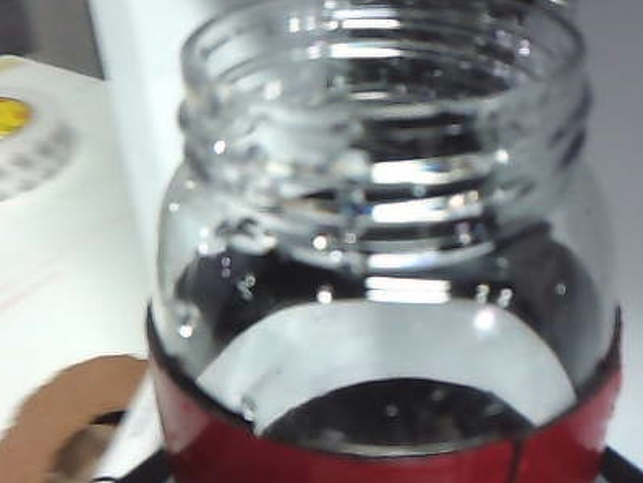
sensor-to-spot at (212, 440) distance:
7.8 cm
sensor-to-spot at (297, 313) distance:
8.2 cm
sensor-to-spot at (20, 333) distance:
31.1 cm
